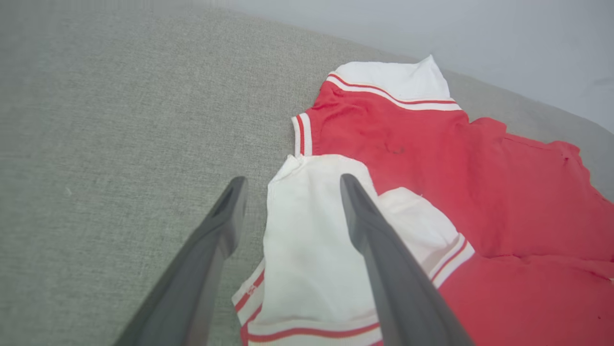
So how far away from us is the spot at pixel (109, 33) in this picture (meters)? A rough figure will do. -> That's 0.23 m.
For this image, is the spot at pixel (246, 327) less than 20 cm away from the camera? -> yes
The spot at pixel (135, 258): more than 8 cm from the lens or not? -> yes
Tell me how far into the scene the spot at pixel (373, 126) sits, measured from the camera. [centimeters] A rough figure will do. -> 23 cm from the camera.
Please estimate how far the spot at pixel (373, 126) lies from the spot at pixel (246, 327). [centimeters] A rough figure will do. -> ~19 cm
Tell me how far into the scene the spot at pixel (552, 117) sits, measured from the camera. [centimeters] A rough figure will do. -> 37 cm from the camera.
